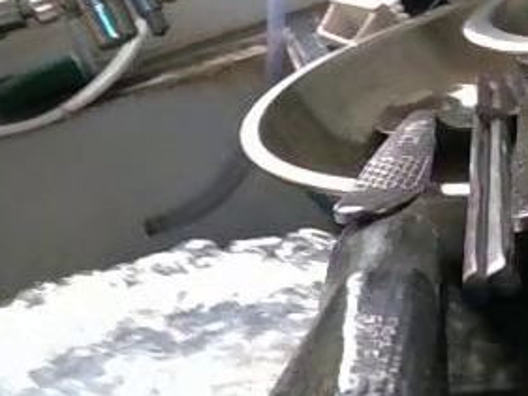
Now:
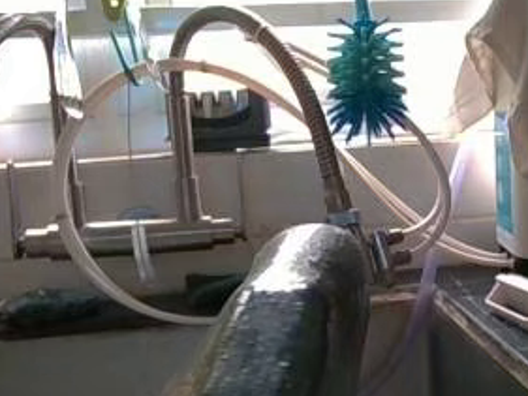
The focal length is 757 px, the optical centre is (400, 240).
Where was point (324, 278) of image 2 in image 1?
on the gripper
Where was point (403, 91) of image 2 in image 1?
out of view
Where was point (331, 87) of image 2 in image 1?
out of view
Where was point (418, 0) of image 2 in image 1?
out of view
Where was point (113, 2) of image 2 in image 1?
out of view
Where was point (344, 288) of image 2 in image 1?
on the gripper
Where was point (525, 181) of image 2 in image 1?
out of view
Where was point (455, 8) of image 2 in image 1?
out of view
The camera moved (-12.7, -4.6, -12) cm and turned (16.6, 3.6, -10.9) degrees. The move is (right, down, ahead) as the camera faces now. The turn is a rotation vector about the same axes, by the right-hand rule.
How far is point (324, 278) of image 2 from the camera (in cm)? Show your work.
Match in image 1: it moves with the camera, so can't triangulate
Depth by eye ≈ 7.9 cm
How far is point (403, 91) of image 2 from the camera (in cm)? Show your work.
Match in image 1: out of view, so can't triangulate
Depth by eye ≈ 52.0 cm
